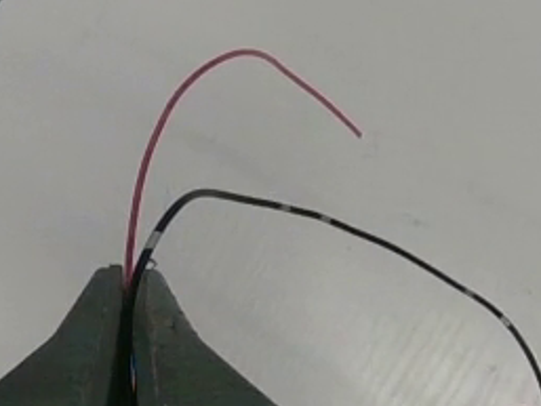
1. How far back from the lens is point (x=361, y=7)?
~36.4 centimetres
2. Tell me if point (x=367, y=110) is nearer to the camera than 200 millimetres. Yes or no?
no
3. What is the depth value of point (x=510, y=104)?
~35.9 centimetres
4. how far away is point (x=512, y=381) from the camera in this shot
~34.9 centimetres
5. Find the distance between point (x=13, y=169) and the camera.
~36.1 centimetres
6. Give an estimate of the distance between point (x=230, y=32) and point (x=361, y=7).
~5.7 centimetres
